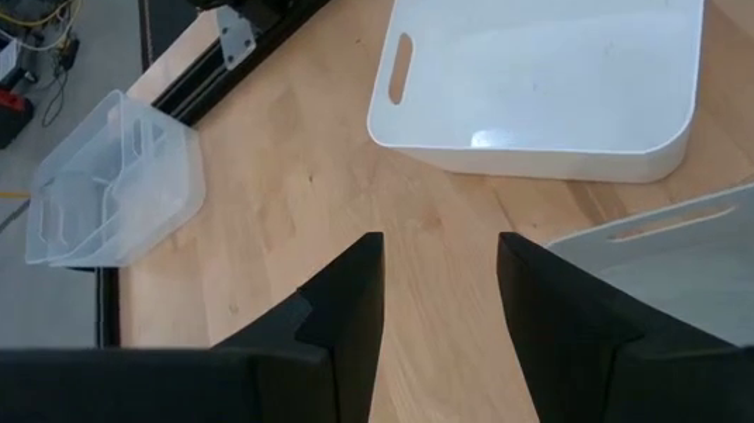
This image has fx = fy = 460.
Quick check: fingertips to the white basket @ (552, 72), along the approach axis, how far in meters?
0.243m
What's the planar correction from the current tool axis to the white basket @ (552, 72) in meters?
0.100m to the right and 0.012m up
